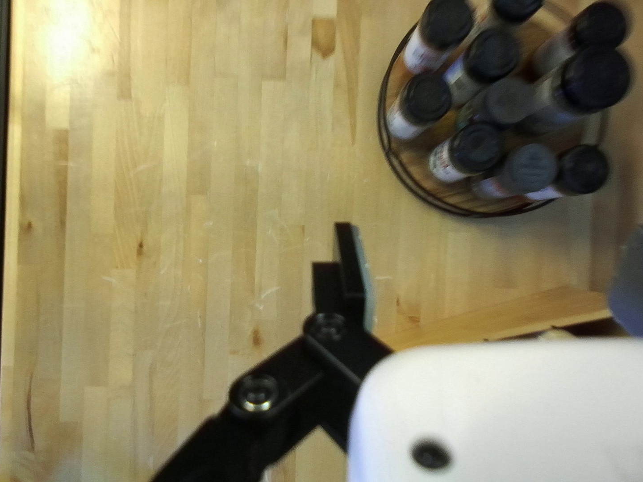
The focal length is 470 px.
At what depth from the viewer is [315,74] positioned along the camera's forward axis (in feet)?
1.789

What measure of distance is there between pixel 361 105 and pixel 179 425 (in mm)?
434

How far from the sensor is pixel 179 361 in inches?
21.66

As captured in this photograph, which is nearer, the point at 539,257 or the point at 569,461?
the point at 569,461

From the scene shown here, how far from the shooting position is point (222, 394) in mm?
553

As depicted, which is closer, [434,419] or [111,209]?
[434,419]

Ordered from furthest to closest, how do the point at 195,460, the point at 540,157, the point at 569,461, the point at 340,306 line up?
the point at 540,157
the point at 340,306
the point at 195,460
the point at 569,461

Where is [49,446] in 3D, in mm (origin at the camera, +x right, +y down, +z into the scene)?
(-323, 245, 546)

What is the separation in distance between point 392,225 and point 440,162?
10.5 centimetres

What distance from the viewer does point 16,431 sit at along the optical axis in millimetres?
544

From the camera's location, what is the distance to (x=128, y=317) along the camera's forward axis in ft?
1.793

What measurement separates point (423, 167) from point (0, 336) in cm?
53.5

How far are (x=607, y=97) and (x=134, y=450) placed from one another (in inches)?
24.01

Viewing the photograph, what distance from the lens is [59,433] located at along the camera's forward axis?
54.6 centimetres

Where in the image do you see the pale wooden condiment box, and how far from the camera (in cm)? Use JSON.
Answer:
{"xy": [497, 317], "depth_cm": 51.6}

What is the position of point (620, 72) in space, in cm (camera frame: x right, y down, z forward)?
(25.0, -14.2, 40.2)

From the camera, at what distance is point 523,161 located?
417 mm

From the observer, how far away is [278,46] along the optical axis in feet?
1.780

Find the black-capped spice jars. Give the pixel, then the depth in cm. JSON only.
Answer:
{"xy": [474, 149], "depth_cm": 42.2}
